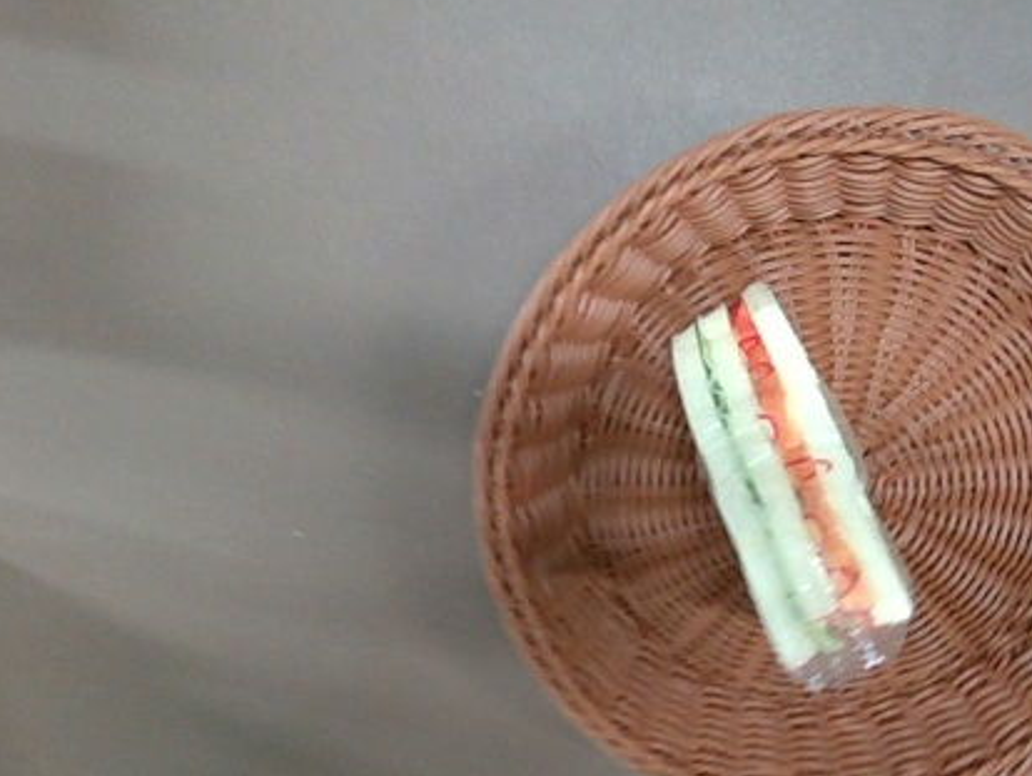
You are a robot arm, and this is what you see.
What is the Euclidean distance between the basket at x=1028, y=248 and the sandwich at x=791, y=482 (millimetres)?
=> 138 mm.
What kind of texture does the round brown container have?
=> A woven, wicker-like texture
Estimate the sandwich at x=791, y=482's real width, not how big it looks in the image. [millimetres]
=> 52 mm.
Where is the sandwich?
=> In the brown basket
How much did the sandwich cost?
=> Can't tell from the photo
